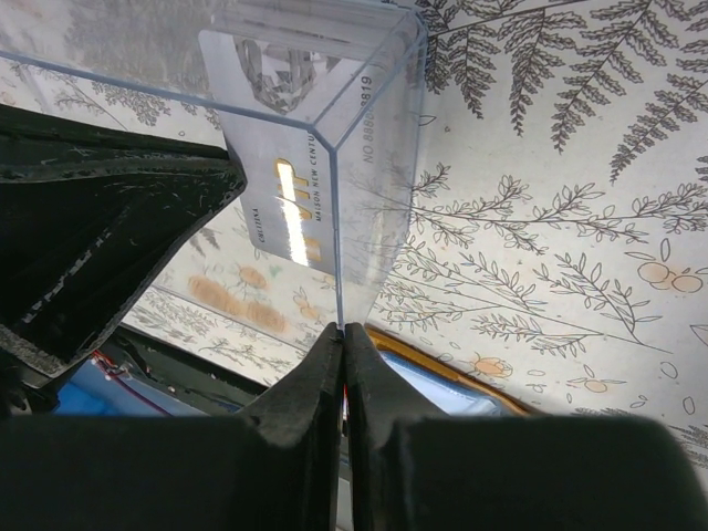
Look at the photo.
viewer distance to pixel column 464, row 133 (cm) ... 15.2
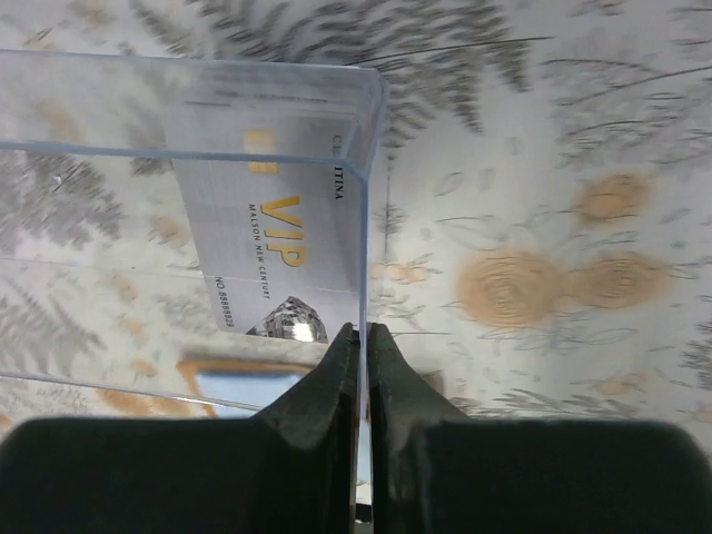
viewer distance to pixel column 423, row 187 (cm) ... 17.7
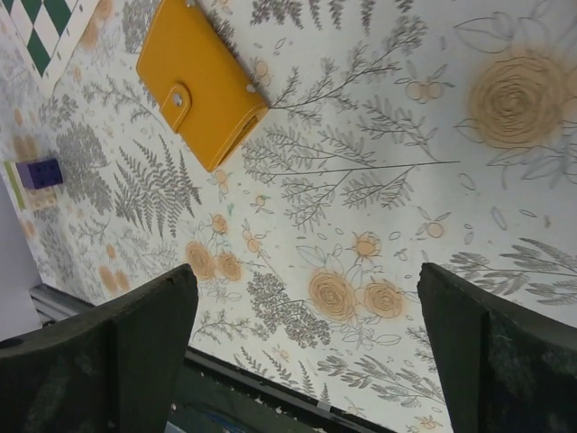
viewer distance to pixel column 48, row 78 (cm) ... 43.5
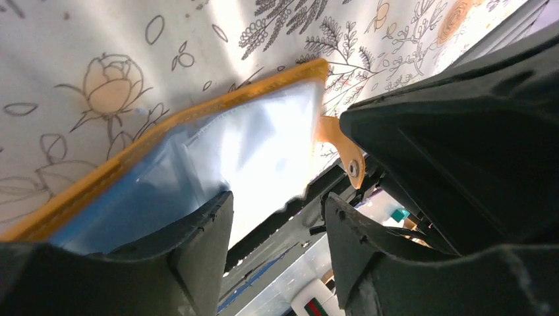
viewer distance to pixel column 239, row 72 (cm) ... 11.1
